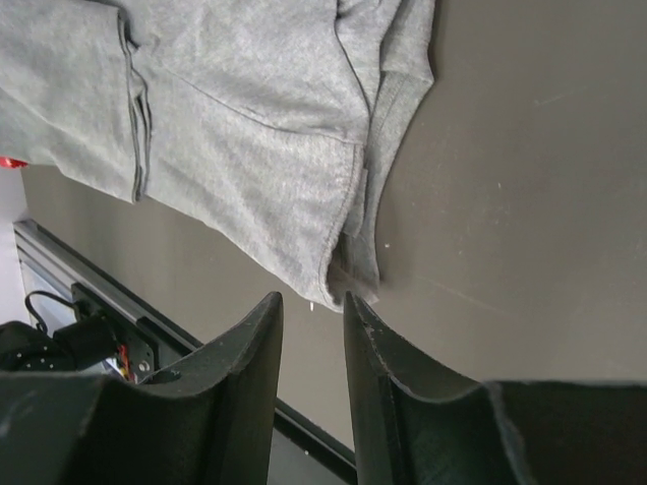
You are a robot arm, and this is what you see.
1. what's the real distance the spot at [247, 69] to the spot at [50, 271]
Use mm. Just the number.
545
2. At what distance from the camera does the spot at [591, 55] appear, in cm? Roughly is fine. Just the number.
17
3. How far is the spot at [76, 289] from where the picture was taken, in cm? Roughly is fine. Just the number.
56
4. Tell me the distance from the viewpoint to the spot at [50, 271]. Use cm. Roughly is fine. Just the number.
62
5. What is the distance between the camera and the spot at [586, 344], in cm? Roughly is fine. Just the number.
21
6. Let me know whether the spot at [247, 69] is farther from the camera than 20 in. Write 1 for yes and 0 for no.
0
